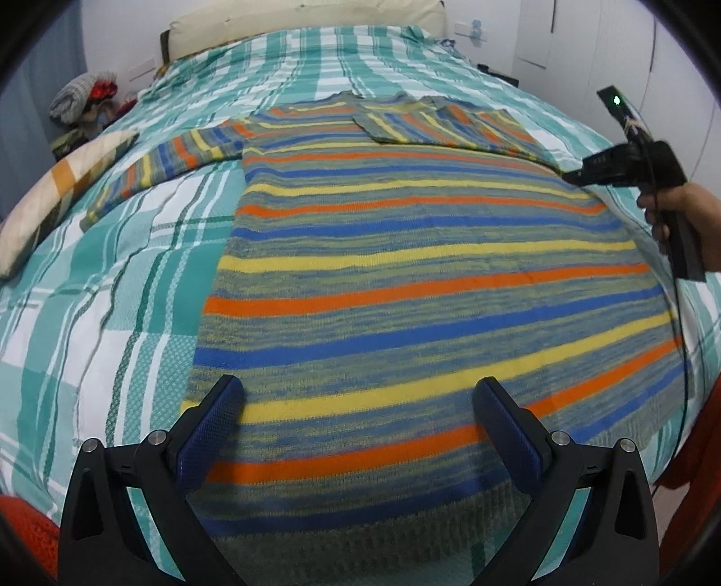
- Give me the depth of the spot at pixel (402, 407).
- 11.1 centimeters
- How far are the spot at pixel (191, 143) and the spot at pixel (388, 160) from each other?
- 26.5 centimeters
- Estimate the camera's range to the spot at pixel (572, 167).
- 27.8 centimeters
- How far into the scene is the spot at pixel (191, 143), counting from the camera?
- 28.0 centimeters
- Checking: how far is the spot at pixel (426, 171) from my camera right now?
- 22.6 centimeters
